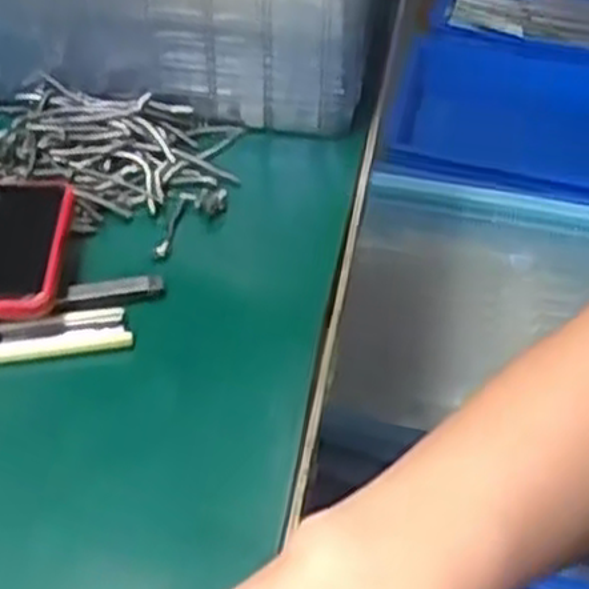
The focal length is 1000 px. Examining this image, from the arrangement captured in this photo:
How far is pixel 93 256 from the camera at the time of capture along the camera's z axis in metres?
0.458

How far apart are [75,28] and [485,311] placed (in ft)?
1.447

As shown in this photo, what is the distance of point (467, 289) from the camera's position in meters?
0.818

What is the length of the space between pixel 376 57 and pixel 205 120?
0.099m

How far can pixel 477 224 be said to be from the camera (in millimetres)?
864

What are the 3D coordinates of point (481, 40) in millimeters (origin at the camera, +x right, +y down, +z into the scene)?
(292, -396, 1534)

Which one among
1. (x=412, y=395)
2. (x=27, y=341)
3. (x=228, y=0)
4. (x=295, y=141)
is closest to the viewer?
(x=27, y=341)

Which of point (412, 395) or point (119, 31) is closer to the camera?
point (119, 31)

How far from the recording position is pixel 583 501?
306 millimetres

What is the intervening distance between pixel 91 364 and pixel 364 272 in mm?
441

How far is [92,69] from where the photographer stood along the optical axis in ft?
1.639

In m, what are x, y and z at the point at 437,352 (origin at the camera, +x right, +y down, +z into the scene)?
(0.114, 0.046, 0.790)

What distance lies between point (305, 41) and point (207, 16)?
0.157ft

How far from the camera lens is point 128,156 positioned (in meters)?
0.482

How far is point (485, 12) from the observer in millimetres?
1684

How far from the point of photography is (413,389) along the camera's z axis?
0.777 meters

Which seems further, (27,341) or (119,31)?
(119,31)

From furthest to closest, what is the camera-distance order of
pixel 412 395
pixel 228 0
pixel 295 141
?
pixel 412 395 > pixel 295 141 > pixel 228 0

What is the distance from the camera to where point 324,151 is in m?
0.512

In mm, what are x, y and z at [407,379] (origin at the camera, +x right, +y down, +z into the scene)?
(88, 66, 780)

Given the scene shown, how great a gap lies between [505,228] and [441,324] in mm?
120

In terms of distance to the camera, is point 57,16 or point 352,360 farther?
point 352,360

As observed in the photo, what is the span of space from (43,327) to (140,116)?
0.132 metres
